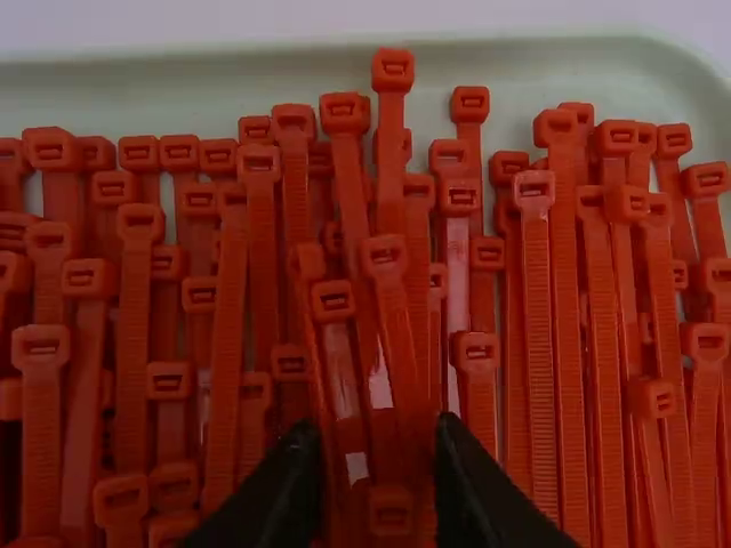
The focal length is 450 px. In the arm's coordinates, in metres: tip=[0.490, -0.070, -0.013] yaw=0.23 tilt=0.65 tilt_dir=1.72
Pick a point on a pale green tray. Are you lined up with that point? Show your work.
Pale green tray: pixel (171, 79)
Spot straight below the gripper: (377, 440)
Offset right in the image ≈ -0.049 m
Offset up in the image ≈ 0.084 m
Image right, in the arm's axes = (cos(yaw), sin(yaw)) = (cos(0.23), sin(0.23)) = (0.974, 0.228)
Image up, in the arm's axes = (-sin(yaw), cos(yaw)) = (-0.228, 0.974)
Move = offset right × image right + offset up × image up = -0.049 × (0.974, 0.228) + 0.084 × (-0.228, 0.974) = (-0.067, 0.071) m
Target = tip + move = (0.490, -0.070) + (-0.067, 0.071) = (0.423, 0.001) m
Length of the move = √((-0.067)² + 0.071²) = 0.098 m
Lined up (within 0.02 m)? 0.098 ≥ 0.02, so no
